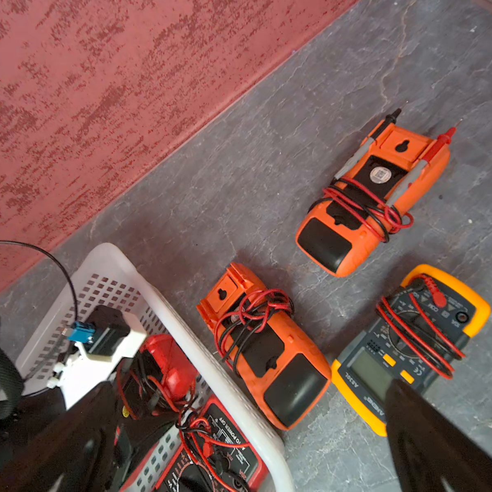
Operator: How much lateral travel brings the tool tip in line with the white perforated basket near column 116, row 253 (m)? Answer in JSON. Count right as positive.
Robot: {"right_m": -0.165}
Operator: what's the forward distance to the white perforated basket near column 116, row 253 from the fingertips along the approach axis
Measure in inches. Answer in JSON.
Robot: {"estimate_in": 9.4}
